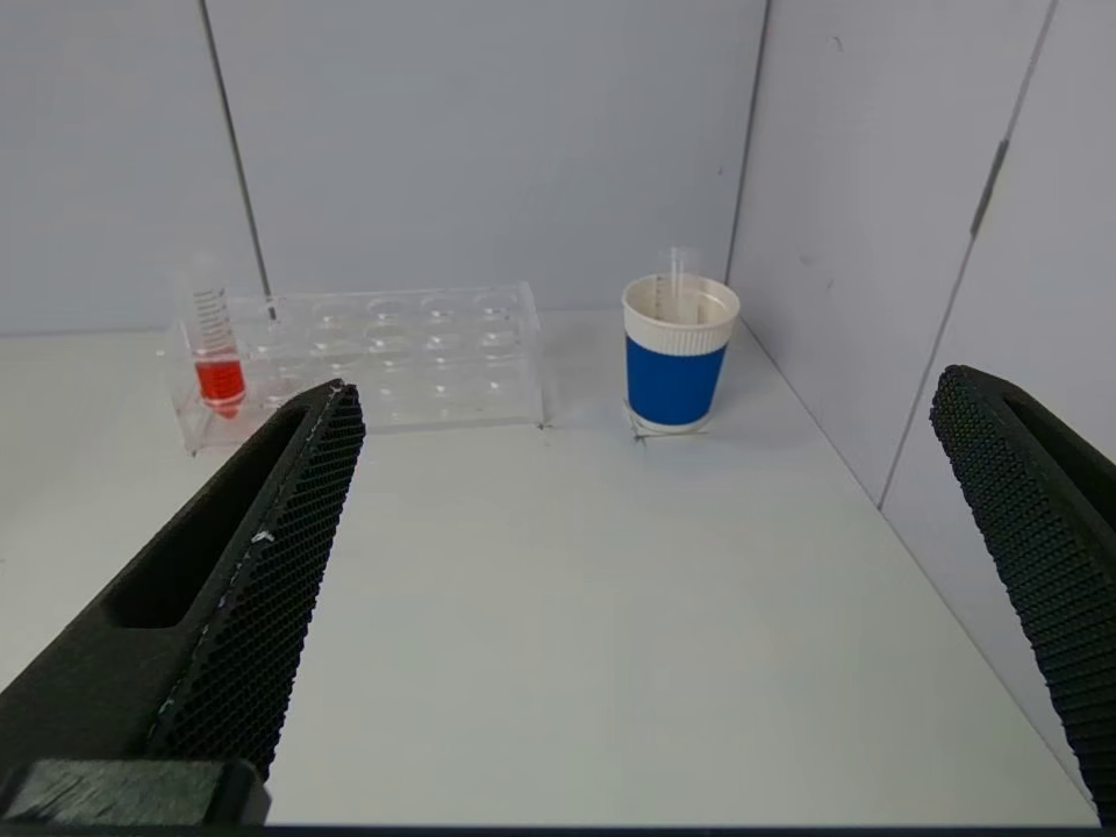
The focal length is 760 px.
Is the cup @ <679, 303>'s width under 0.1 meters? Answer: yes
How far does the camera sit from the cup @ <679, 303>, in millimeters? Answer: 520 millimeters
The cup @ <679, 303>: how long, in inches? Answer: 4.3 inches
